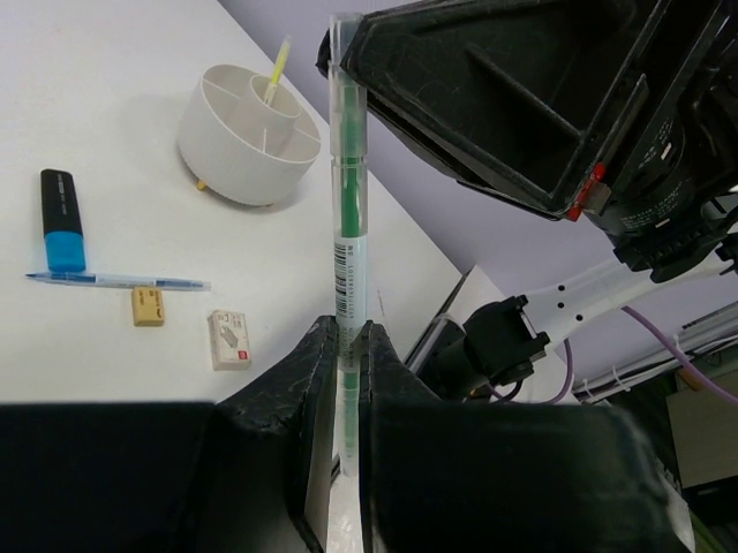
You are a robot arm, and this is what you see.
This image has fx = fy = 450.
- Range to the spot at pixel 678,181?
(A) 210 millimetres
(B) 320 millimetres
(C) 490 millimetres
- A
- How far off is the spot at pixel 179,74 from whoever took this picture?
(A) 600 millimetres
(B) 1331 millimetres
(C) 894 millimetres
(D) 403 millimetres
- A
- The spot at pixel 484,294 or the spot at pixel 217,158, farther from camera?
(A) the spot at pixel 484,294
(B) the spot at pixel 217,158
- A
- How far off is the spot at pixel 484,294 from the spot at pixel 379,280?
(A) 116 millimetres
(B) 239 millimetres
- B
